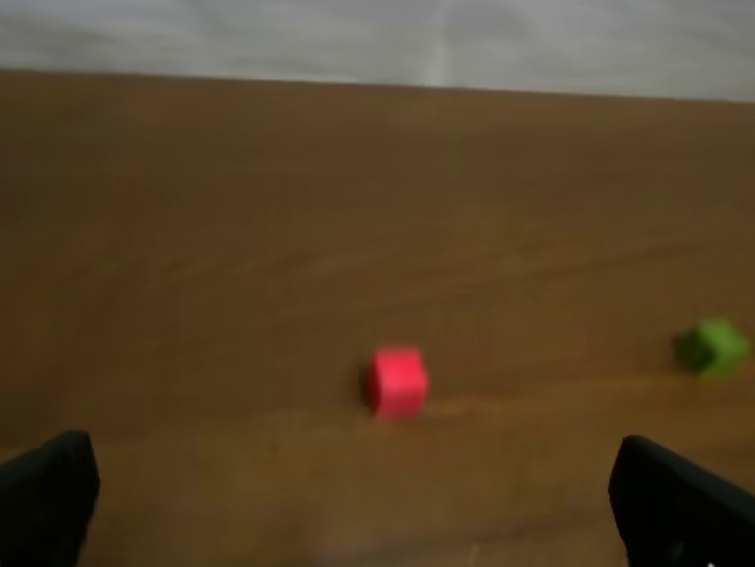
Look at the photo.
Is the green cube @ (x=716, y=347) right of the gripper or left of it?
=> Right.
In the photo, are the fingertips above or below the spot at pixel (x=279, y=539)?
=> Above.
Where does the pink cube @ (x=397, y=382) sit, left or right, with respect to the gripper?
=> Right.
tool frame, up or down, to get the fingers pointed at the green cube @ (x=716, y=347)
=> Down.
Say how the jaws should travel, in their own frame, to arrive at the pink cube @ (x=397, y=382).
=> Right by 0.022 m, down by 0.111 m, forward by 0.167 m.
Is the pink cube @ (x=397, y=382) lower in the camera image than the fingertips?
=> No.
